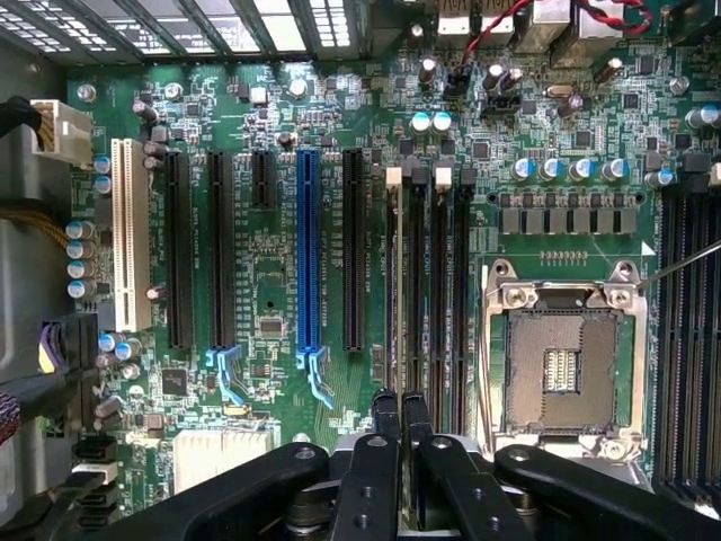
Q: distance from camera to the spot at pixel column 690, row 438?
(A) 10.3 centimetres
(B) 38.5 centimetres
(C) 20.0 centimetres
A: (C) 20.0 centimetres
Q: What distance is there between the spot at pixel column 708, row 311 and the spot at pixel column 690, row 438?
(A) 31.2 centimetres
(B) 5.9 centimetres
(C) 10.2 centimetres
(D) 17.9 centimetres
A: (B) 5.9 centimetres
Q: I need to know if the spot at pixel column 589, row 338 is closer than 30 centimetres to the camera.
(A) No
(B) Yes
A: (B) Yes
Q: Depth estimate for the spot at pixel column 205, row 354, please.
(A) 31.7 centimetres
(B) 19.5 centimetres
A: (B) 19.5 centimetres
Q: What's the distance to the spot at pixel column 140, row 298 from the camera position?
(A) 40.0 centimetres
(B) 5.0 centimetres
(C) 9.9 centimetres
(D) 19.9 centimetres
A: (D) 19.9 centimetres
